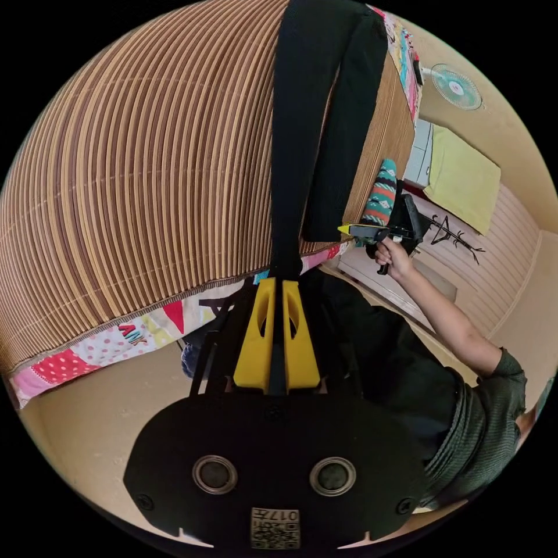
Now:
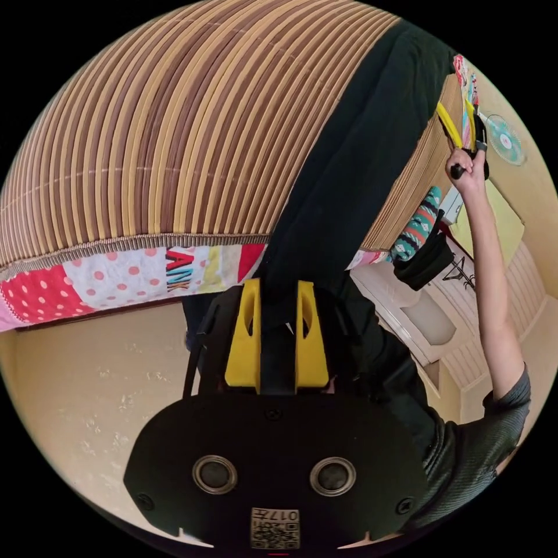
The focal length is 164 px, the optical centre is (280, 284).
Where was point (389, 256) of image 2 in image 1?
[358, 242]
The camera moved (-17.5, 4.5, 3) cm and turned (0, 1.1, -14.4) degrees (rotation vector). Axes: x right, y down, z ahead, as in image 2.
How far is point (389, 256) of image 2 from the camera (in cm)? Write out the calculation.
In image 1: (358, 242)
Lens distortion: too large to triangulate
Depth by eye: about 83.2 cm
